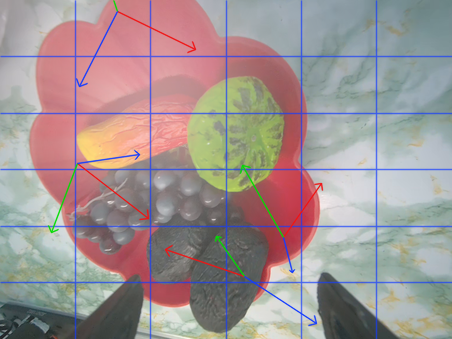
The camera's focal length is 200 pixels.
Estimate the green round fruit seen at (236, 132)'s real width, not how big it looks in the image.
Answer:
6.1 cm
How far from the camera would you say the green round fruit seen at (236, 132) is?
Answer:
11.3 cm
